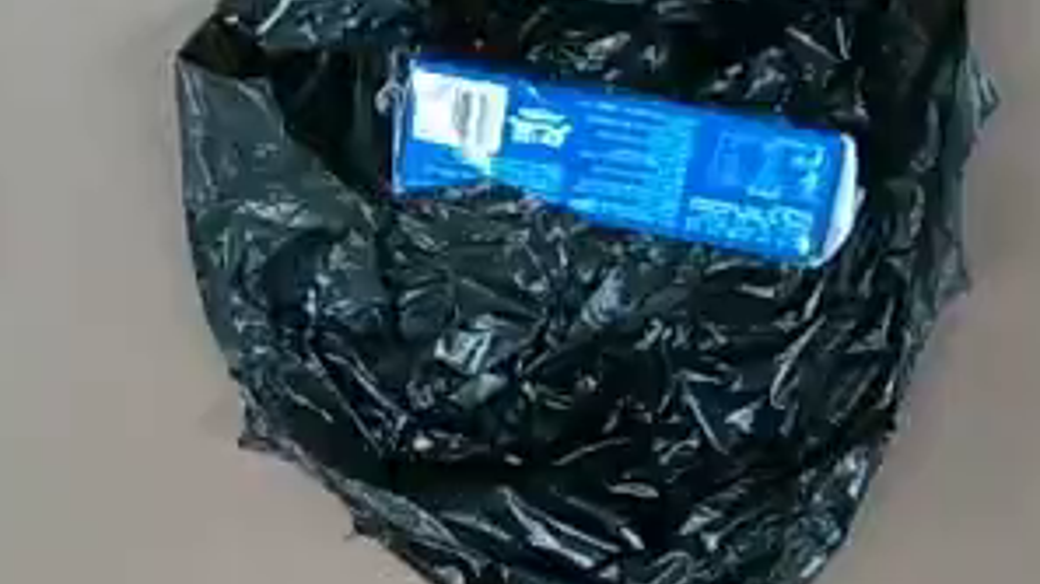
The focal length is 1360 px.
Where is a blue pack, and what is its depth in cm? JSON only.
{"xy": [621, 155], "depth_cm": 53.5}
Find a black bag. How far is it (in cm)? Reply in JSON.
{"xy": [565, 421], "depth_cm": 62.9}
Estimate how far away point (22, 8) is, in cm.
57.6
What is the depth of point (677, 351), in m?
0.621
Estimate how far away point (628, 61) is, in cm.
57.3
